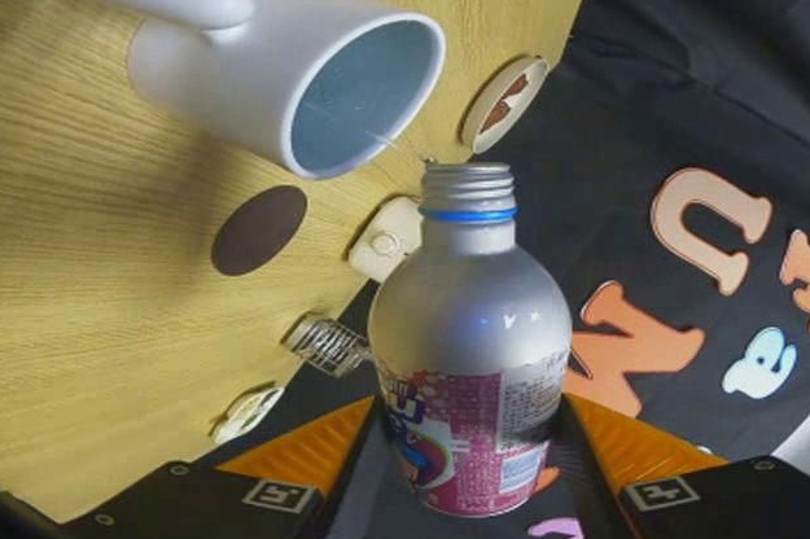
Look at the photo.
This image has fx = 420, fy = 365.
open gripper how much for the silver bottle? ~5.9 cm.
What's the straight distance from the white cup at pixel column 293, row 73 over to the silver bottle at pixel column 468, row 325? ~9.2 cm.
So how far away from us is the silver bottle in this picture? ~10.6 cm.
